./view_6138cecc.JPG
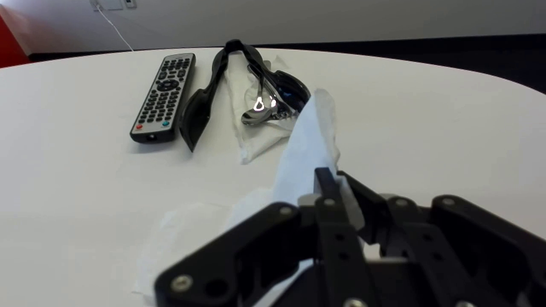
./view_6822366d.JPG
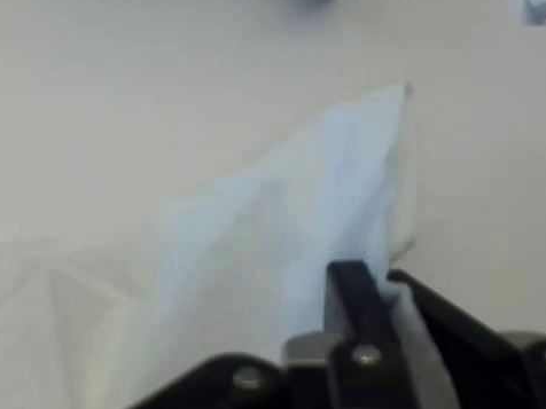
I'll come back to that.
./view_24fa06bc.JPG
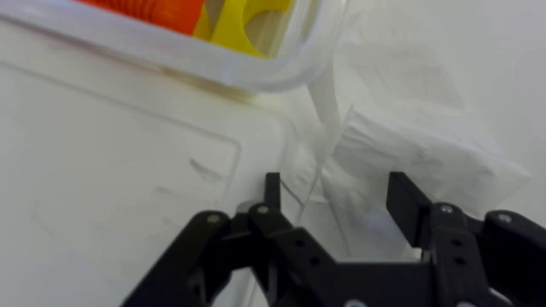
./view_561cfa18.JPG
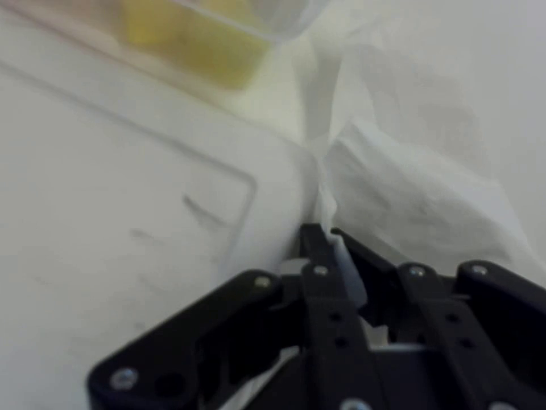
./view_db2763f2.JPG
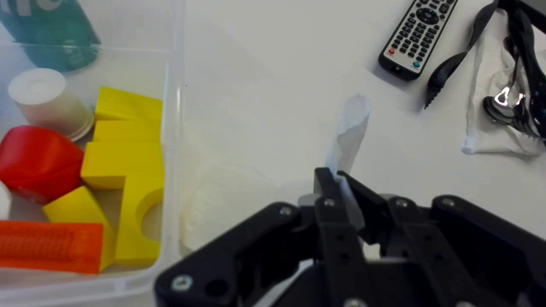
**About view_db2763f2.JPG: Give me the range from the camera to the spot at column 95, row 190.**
0.259 m

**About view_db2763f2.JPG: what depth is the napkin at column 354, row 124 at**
0.169 m

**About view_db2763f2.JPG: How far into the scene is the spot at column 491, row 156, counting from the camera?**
0.344 m

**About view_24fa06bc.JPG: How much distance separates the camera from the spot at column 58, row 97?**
0.185 m

